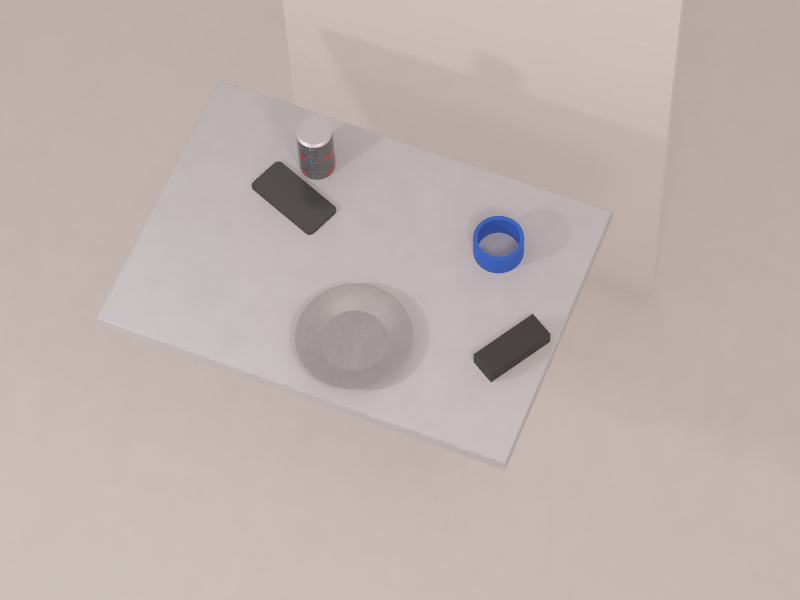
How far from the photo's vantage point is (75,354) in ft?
18.873

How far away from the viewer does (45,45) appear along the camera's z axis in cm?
612.2

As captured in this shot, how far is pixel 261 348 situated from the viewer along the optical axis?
4788 mm

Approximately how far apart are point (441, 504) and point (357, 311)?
34.16 inches

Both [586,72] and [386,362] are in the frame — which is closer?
[386,362]

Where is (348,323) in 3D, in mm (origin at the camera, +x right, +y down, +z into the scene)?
(-91, 42, 4802)

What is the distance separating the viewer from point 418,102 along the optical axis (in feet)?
17.865

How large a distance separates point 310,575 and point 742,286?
1121 millimetres

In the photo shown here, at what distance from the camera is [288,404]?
18.643 feet

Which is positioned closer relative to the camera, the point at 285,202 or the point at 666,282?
the point at 285,202

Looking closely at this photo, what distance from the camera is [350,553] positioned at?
18.112 ft

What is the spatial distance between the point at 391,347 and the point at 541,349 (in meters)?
0.264

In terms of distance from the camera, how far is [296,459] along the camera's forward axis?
5.623 m

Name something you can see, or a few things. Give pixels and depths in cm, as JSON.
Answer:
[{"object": "can", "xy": [315, 148], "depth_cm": 484.3}, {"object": "block", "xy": [511, 348], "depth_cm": 473.7}]

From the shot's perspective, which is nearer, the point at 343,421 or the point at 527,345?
the point at 527,345

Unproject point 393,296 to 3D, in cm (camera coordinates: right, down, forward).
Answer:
(-1.2, -0.6, 482.9)

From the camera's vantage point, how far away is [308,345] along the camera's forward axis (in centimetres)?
477.4

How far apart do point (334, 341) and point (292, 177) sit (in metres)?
0.344
